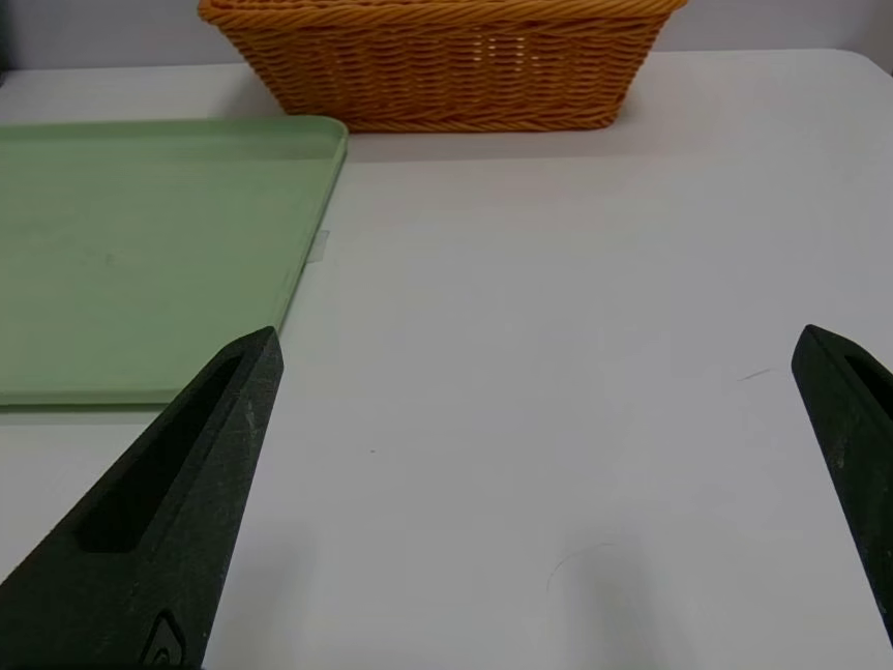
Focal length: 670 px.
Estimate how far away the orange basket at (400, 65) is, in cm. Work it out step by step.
True size ≈ 24.0 cm
Edges: (250, 65), (640, 65)
Size in the image = 640 - 250 = 390 px
Depth = focal length × true size / size in the image = 670 × 24.0 / 390 = 41.2 cm
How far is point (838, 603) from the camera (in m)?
0.194
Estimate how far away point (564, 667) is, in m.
0.183
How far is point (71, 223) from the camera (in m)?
0.368
